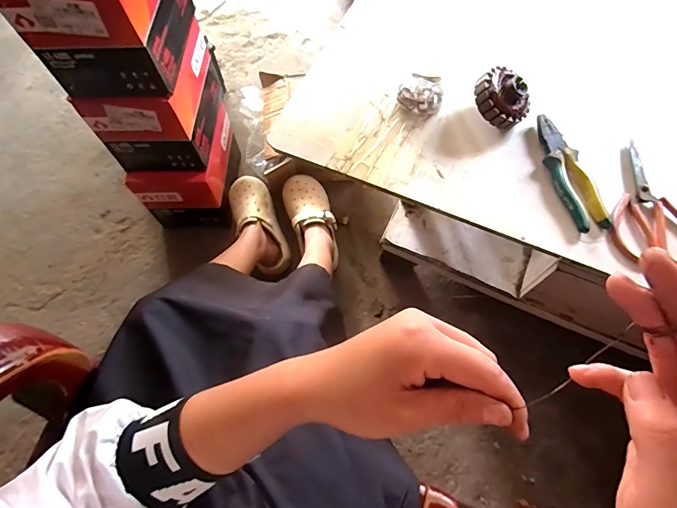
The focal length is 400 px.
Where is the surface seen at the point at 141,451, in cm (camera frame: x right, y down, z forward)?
(-13.5, 13.5, 28.2)

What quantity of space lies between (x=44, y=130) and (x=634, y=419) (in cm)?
143.1

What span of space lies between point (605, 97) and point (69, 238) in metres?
1.248

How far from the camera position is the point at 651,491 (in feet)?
0.556

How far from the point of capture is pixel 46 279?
103.0 centimetres

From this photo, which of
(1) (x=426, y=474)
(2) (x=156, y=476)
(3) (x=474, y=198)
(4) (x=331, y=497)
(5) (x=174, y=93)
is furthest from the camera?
(1) (x=426, y=474)

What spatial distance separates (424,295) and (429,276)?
57 millimetres

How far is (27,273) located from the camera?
104.9 centimetres

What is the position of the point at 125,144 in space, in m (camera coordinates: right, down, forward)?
(-0.425, -0.219, 0.819)

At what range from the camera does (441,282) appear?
97.4 centimetres

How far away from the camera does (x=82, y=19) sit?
57.9 cm

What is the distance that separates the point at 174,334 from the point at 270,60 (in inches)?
41.09

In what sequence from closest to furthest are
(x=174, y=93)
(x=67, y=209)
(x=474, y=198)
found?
(x=474, y=198) < (x=174, y=93) < (x=67, y=209)

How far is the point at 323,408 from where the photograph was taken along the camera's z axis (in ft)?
0.799

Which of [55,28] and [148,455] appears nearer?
[148,455]

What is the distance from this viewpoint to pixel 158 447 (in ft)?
0.912

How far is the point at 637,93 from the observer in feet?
2.190

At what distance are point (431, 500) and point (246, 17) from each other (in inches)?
56.87

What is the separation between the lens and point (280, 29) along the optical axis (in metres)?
1.387

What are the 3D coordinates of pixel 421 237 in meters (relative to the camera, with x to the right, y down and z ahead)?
(0.190, -0.038, 0.908)

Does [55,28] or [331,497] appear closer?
[331,497]

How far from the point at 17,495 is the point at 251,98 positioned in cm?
100.7

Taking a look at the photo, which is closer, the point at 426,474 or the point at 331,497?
the point at 331,497
